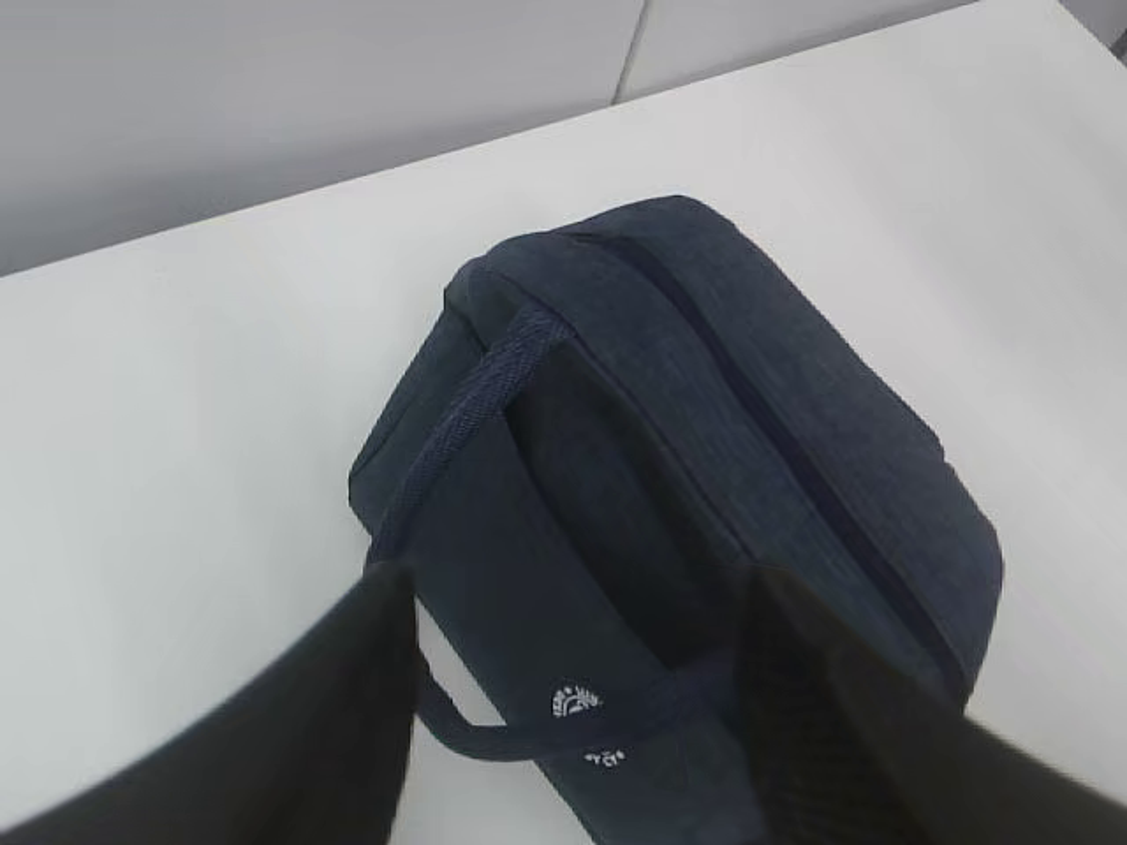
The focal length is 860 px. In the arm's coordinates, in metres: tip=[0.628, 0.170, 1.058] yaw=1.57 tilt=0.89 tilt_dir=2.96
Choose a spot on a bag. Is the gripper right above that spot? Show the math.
Bag: at (627, 421)
Going straight down, the gripper lands at: (423, 802)
Gap right in the image ≈ 0.038 m
Gap up in the image ≈ 0.091 m
Image right, in the arm's axes = (cos(yaw), sin(yaw)) = (cos(1.57), sin(1.57)) = (0.001, 1.000)
Image up, in the arm's axes = (-sin(yaw), cos(yaw)) = (-1.000, 0.001)
Move = gap right * image right + gap up * image up = 0.038 * (0.001, 1.000) + 0.091 * (-1.000, 0.001) = (-0.091, 0.038) m
Goal = tip + move = (0.628, 0.170) + (-0.091, 0.038) = (0.537, 0.208) m
Length of the move = sqrt((-0.091)^2 + 0.038^2) = 0.099 m
Lined up (within 0.02 m)? 0.099 >= 0.02, so no
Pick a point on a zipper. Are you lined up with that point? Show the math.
Zipper: at (620, 247)
Going straight down, the gripper lands at: (423, 802)
Gap right in the image ≈ 0.038 m
Gap up in the image ≈ 0.158 m
Image right, in the arm's axes = (cos(yaw), sin(yaw)) = (cos(1.57), sin(1.57)) = (0.001, 1.000)
Image up, in the arm's axes = (-sin(yaw), cos(yaw)) = (-1.000, 0.001)
Move = gap right * image right + gap up * image up = 0.038 * (0.001, 1.000) + 0.158 * (-1.000, 0.001) = (-0.158, 0.038) m
Goal = tip + move = (0.628, 0.170) + (-0.158, 0.038) = (0.470, 0.208) m
Length of the move = sqrt((-0.158)^2 + 0.038^2) = 0.163 m
Lined up (within 0.02 m)? 0.163 >= 0.02, so no
